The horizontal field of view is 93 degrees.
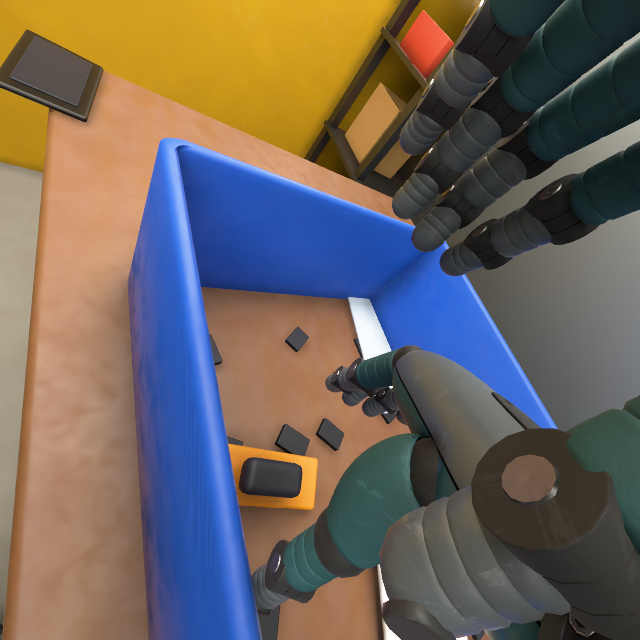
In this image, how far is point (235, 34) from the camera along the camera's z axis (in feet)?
3.202

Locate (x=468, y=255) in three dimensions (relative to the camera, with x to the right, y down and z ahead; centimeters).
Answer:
(6.0, -2.6, 12.3)

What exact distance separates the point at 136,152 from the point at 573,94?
51.4cm

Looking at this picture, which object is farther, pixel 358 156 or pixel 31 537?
pixel 358 156

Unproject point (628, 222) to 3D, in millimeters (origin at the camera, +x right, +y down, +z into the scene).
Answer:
(897, -284, 879)

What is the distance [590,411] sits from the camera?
3.069ft

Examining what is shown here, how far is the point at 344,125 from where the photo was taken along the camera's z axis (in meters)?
1.365

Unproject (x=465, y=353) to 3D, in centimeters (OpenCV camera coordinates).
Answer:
(20.7, 4.8, 43.0)

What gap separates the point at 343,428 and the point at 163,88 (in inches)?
50.30

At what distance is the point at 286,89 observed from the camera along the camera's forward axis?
1.163 m

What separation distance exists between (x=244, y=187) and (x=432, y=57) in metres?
1.060

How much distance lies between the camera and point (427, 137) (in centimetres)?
10.4

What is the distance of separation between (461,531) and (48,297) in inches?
14.39

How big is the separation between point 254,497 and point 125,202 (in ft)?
1.236

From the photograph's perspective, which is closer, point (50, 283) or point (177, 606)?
point (177, 606)

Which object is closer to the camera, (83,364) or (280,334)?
(83,364)

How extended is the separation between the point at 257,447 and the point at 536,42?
0.342m

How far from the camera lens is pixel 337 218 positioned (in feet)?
1.135

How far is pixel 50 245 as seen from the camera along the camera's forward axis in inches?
11.99

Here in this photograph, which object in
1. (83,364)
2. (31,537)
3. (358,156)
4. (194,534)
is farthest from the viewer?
(358,156)

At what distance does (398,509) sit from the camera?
85 mm

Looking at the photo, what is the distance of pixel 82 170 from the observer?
0.368 metres

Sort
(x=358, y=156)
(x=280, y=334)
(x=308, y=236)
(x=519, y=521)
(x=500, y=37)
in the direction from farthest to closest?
(x=358, y=156) > (x=280, y=334) > (x=308, y=236) > (x=500, y=37) > (x=519, y=521)
